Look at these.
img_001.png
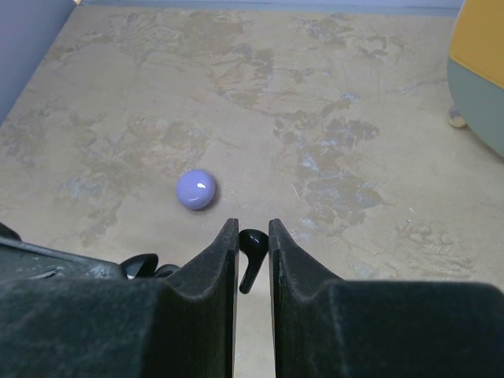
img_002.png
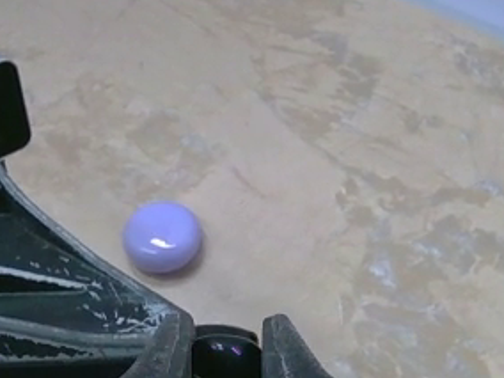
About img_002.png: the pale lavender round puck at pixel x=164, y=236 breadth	4.9 centimeters
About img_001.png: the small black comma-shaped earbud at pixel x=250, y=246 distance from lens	14.5 centimeters
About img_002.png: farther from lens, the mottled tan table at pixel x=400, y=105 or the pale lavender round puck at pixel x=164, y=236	the mottled tan table
